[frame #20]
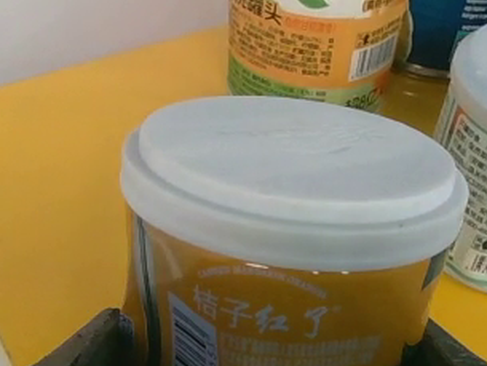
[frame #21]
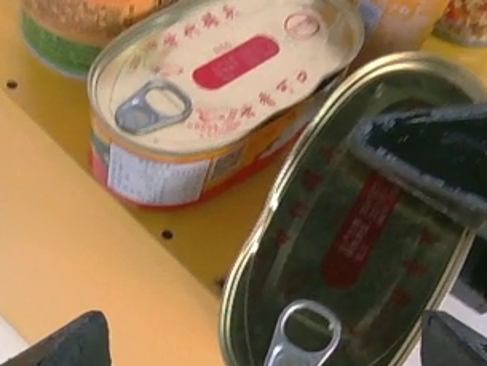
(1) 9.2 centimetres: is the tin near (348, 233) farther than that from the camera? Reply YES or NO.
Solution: YES
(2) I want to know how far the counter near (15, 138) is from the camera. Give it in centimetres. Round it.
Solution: about 31 centimetres
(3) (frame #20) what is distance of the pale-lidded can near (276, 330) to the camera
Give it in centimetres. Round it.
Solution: about 10 centimetres
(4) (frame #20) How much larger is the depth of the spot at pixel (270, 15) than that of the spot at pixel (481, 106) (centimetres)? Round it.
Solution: about 7 centimetres
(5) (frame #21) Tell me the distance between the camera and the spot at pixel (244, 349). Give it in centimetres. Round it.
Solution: about 21 centimetres
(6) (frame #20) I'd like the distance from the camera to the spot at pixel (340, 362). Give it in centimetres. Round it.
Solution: about 10 centimetres
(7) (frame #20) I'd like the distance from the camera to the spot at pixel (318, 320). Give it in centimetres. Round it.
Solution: about 10 centimetres
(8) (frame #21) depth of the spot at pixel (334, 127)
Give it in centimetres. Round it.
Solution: about 24 centimetres
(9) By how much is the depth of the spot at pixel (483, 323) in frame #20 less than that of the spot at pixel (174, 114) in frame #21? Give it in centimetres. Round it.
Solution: 5 centimetres
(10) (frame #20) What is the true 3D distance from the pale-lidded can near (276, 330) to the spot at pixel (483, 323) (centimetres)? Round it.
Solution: about 13 centimetres
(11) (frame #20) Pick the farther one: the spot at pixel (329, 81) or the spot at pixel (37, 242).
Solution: the spot at pixel (329, 81)
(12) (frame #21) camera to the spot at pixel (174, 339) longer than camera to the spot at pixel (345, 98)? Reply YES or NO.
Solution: YES
